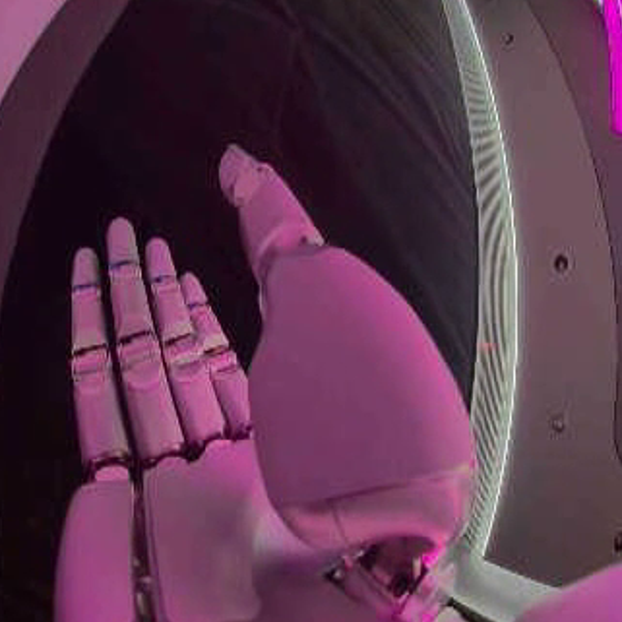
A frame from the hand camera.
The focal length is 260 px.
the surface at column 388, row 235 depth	0.929m
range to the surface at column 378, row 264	0.888m
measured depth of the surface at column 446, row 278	1.186m
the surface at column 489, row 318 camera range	1.390m
